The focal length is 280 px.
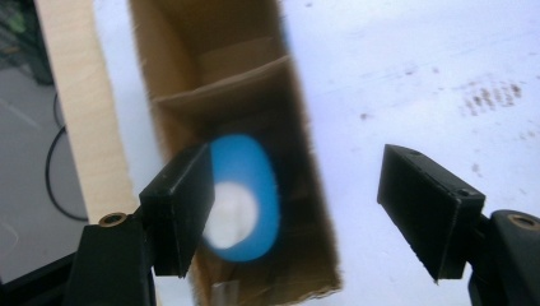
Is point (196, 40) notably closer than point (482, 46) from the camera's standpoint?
Yes

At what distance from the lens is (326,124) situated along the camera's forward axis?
339 millimetres

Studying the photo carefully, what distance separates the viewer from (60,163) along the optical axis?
1.067 metres

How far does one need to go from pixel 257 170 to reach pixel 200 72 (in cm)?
21.9

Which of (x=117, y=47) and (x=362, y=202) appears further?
(x=117, y=47)

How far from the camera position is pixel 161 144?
18.4 centimetres

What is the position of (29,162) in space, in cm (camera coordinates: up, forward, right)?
(-3.6, 107.7, -94.4)

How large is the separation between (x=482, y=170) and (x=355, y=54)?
20.4cm

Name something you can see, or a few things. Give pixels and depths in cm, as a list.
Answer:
- blue bottle (246, 196): 15.1 cm

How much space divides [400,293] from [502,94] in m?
0.266

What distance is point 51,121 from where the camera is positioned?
107.5 centimetres

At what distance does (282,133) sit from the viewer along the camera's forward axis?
332 millimetres

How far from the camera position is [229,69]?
1.134 ft

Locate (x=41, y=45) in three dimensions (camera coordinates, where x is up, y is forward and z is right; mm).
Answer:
(418, 1061, -885)

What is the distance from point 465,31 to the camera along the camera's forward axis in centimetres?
33.1

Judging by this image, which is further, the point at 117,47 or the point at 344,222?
the point at 117,47

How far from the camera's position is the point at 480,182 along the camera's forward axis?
1.065 feet

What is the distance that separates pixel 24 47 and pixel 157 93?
129.0 cm
